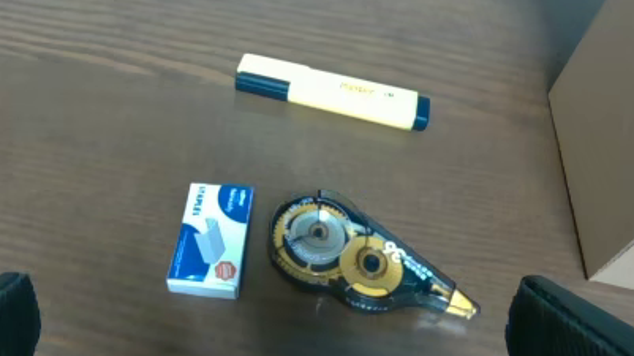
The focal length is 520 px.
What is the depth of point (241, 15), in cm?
37.0
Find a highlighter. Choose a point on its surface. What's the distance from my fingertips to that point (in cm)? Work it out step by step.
Where the fingertips would meet: pixel (263, 303), depth ≈ 9.5 cm
Highlighter: pixel (277, 79), depth ≈ 30.8 cm
Forward = object depth - fingertip depth = 30.8 - 9.5 = 21.3 cm
Right of the fingertips ≈ 0.6 cm
Down from the fingertips ≈ -5.9 cm
Total distance = √(forward² + right² + down²) = √(21.3² + 0.6² + (-5.9)²) = 22.1 cm
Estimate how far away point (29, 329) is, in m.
0.094
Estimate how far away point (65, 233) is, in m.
0.244
